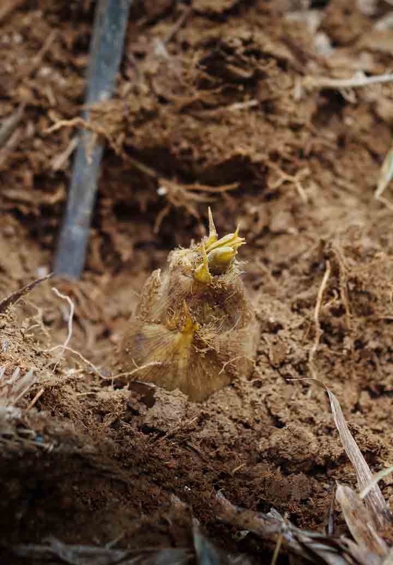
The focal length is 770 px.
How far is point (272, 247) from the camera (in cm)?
48.7
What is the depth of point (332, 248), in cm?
41.9
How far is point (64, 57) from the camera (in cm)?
51.0
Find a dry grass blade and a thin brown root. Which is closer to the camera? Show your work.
Dry grass blade: pixel (359, 521), depth ≈ 32.7 cm
Thin brown root: pixel (316, 320), depth ≈ 40.8 cm
Depths: 32.7 < 40.8
Closer: dry grass blade
